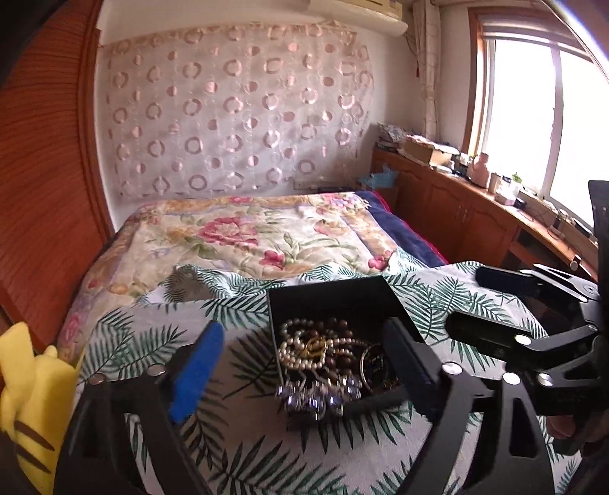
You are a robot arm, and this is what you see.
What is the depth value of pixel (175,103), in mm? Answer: 1293 millimeters
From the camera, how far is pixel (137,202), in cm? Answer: 161.8 centimeters
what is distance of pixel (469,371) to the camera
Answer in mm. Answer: 199 millimeters
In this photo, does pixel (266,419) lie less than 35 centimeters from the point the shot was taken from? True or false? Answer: True
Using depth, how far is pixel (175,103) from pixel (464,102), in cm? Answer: 228.8 centimeters
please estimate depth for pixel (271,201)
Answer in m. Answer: 1.264 meters
